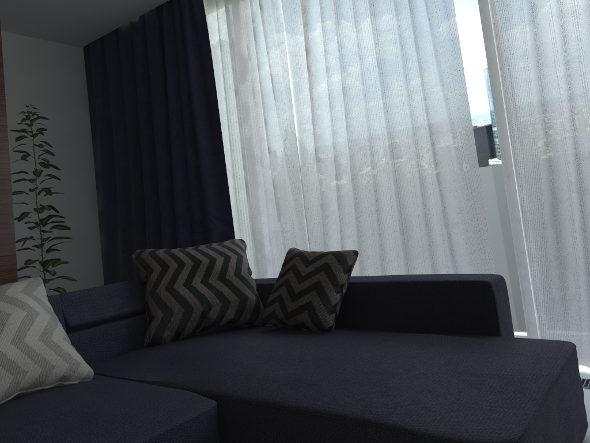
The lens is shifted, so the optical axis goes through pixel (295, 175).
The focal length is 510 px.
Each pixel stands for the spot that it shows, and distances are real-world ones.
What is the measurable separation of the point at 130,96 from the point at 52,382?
9.35ft

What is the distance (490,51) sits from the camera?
2598 millimetres

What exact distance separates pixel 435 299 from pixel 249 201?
1.70 m

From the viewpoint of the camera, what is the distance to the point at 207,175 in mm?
3645

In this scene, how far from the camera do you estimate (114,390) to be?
5.54 feet

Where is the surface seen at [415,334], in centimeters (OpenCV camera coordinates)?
(46, 60, 193)

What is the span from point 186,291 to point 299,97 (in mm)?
1451

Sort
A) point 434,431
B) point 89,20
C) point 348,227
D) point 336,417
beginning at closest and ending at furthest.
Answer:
point 434,431 → point 336,417 → point 348,227 → point 89,20

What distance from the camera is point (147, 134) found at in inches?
160

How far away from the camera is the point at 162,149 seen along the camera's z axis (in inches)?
154

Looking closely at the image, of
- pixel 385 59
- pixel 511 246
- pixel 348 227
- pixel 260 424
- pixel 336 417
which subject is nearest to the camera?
pixel 336 417

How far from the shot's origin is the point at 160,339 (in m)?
2.27

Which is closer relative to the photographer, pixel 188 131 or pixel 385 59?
pixel 385 59

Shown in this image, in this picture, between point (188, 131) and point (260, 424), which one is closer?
point (260, 424)

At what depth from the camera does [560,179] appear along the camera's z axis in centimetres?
229

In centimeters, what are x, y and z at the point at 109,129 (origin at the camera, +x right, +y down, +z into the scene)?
(-162, -40, 442)

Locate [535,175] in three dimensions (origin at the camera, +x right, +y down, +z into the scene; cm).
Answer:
(113, 0, 239)

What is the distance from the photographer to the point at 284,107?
3.34 meters

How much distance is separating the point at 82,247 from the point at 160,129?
131 cm

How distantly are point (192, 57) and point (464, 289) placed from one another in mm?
2616

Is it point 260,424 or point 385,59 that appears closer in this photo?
point 260,424

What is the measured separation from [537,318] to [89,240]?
11.6ft

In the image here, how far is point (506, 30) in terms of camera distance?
7.96 feet
